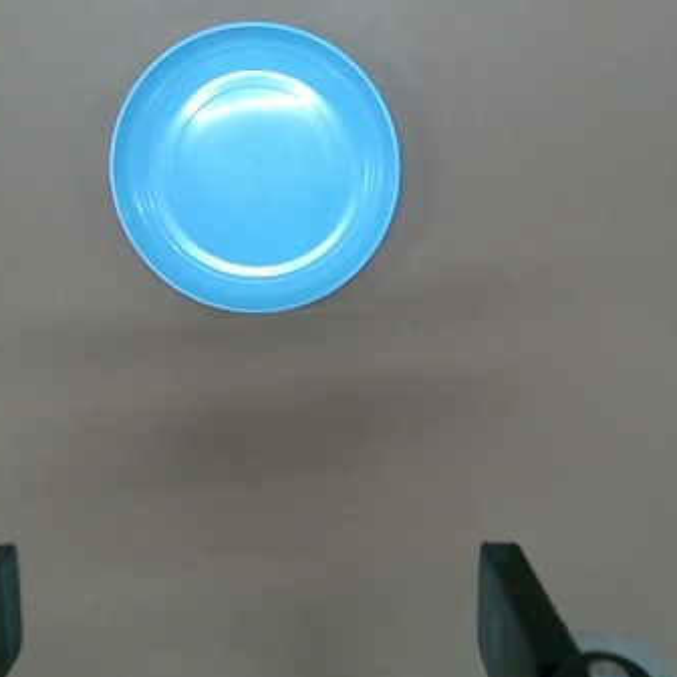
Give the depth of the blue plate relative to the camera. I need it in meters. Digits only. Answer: 0.546
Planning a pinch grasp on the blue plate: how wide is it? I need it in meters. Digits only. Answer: 0.196
